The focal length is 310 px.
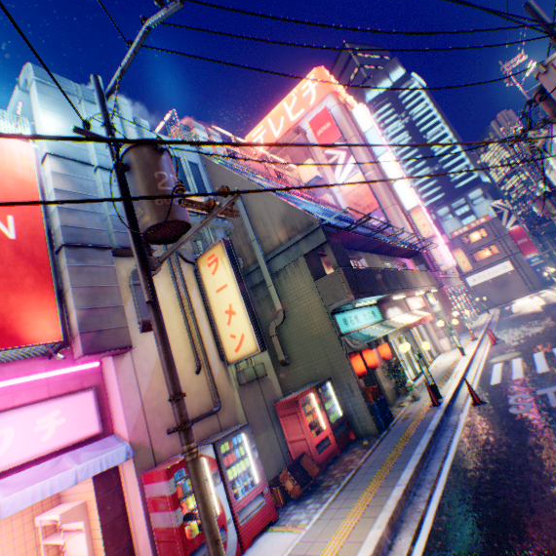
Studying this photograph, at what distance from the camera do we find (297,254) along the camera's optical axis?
39.5 ft

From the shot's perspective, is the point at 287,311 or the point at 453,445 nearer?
the point at 453,445

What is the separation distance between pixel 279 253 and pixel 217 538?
30.7 ft

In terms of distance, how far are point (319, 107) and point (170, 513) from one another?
38940mm

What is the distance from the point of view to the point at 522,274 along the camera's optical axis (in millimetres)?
44720

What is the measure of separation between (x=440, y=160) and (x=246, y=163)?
70434 millimetres

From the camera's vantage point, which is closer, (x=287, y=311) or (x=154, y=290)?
(x=154, y=290)

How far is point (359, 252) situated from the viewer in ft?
57.5

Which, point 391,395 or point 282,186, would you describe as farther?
point 282,186

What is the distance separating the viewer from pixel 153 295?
17.3ft

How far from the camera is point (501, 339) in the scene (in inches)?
737

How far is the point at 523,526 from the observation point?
455cm

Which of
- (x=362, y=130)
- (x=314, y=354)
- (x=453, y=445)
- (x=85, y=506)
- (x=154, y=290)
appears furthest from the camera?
(x=362, y=130)

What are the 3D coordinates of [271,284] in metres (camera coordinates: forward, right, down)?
(12.54, -0.25, 0.23)

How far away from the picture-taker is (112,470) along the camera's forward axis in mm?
6670

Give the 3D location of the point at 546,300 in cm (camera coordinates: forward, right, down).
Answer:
(2872, 2479, 205)

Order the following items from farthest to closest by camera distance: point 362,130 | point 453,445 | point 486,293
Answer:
point 486,293 > point 362,130 > point 453,445

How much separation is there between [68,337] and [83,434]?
1.94 meters

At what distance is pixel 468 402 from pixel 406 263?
15641 millimetres

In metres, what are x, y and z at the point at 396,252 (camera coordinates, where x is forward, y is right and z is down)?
(21.66, 8.27, -1.85)

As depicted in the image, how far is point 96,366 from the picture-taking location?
23.5 feet

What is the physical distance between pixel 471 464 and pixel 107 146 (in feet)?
32.3

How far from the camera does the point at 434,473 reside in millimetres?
6865
